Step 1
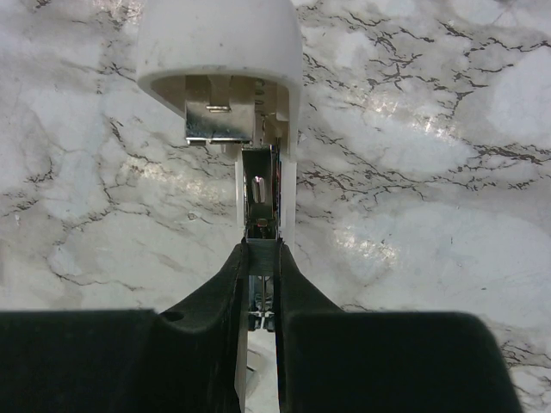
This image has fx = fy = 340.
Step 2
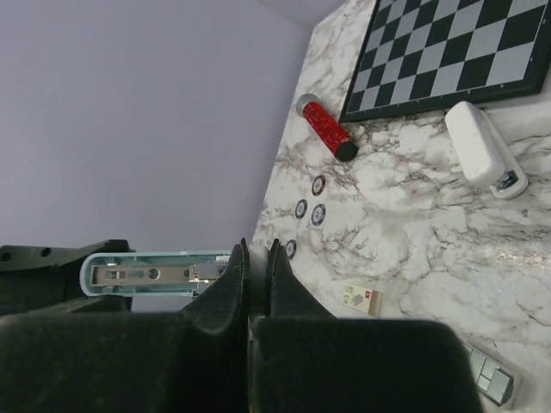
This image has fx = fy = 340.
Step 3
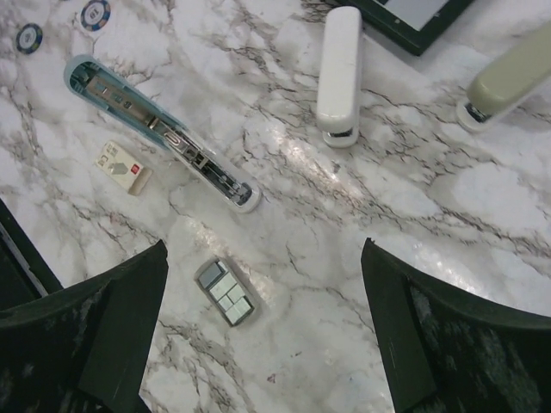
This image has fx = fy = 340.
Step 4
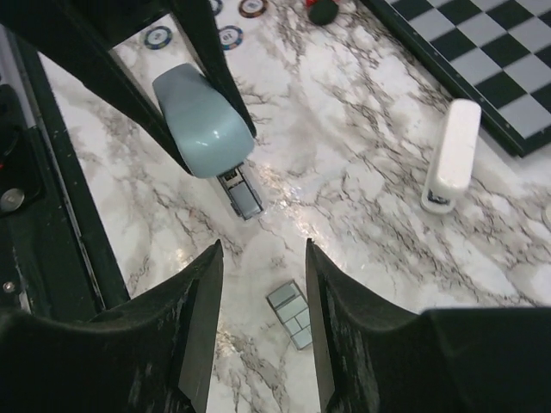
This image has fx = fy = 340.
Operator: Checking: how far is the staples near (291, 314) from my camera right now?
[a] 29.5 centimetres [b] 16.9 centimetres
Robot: [a]
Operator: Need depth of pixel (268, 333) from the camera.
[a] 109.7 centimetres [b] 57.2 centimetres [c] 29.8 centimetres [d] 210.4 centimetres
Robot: [c]
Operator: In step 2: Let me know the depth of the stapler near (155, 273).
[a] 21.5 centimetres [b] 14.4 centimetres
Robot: [a]
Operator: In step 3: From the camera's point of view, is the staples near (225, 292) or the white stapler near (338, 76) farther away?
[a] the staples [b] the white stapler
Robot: [a]
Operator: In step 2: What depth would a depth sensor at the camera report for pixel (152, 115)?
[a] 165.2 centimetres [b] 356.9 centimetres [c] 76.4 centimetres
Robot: [c]
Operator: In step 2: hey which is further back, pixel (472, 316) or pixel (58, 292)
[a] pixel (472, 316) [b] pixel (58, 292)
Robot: [a]
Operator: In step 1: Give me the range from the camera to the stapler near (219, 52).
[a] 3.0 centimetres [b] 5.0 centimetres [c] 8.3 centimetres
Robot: [b]
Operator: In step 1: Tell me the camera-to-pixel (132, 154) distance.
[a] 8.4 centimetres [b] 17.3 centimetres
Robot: [b]
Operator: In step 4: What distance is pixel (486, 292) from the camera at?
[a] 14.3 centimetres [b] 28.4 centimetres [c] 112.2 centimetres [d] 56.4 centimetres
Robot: [b]
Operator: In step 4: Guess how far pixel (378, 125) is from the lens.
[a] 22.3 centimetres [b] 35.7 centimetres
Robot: [b]
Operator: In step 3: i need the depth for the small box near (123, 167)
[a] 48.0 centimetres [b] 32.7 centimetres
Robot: [b]
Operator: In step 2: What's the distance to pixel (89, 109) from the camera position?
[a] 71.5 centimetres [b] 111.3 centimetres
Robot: [a]
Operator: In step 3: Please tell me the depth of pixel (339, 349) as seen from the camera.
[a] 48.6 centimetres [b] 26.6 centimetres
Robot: [b]
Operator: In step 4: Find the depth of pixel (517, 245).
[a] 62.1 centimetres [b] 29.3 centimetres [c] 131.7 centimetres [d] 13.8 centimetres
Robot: [b]
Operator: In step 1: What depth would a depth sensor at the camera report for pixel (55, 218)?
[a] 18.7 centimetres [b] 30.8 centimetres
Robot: [a]
